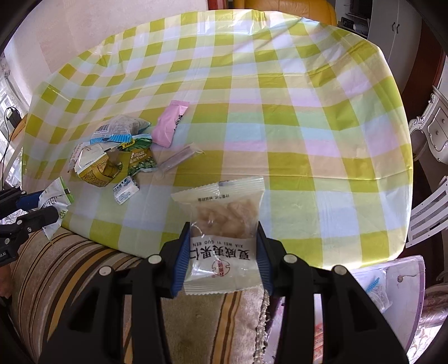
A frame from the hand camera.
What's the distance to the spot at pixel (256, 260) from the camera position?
Its depth is about 0.102 m.

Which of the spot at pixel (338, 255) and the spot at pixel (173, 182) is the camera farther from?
The spot at pixel (173, 182) is farther.

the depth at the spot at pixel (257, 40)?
The spot at pixel (257, 40) sits about 0.349 m away.

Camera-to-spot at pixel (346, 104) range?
I'd estimate 0.220 m.

